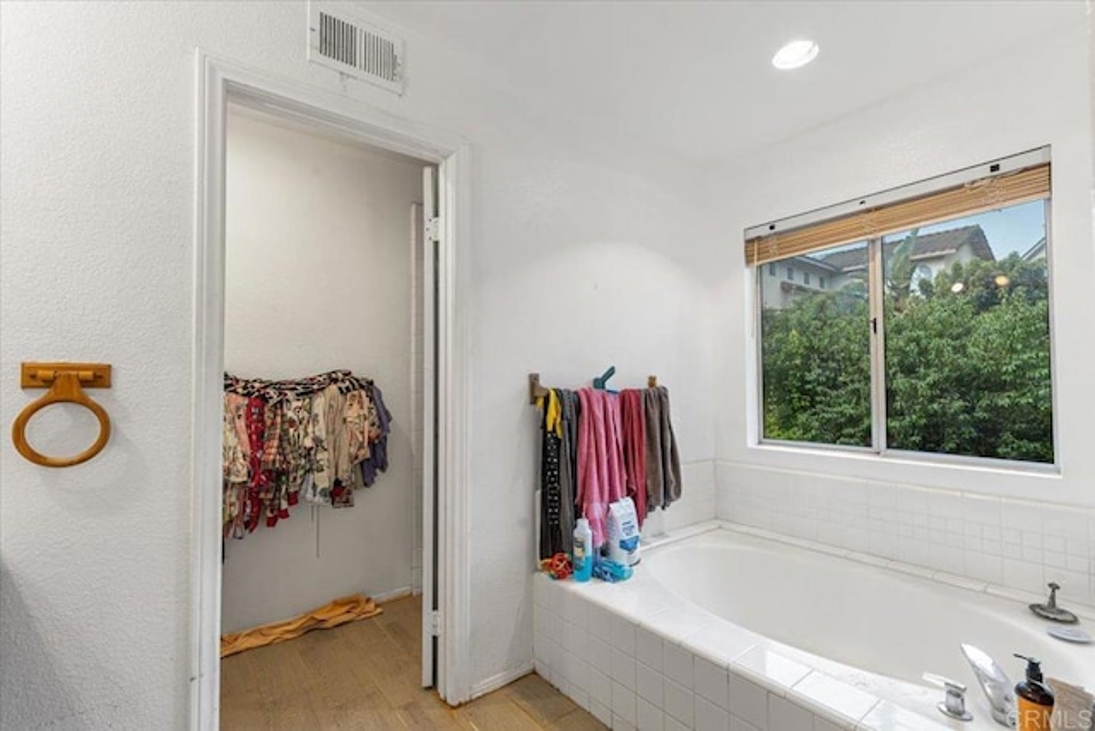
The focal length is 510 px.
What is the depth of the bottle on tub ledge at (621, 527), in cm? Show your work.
Edges: (626, 496), (630, 566)
Real span ≈ 30.5 cm
Span in the image = sqrt((630 - 626)^2 + (566 - 496)^2) = 70 px
Distance from the camera = focal length * real span / span in the image = 510 * 30.5 / 70 = 222.2 cm
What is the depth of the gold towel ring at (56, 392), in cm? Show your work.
Edges: (61, 362), (61, 468)
Real span ≈ 26.0 cm
Span in the image = 468 - 362 = 106 px
Distance from the camera = focal length * real span / span in the image = 510 * 26.0 / 106 = 125.1 cm
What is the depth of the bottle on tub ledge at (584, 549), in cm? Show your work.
Edges: (582, 517), (583, 582)
Real span ≈ 26.6 cm
Span in the image = sqrt((583 - 582)^2 + (582 - 517)^2) = 65 px
Distance from the camera = focal length * real span / span in the image = 510 * 26.6 / 65 = 208.7 cm
